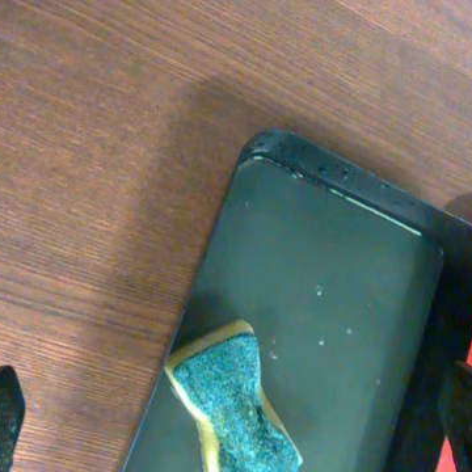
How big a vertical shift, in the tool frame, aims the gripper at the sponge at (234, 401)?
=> Down: 115mm
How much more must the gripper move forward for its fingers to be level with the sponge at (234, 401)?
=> Roughly 102mm
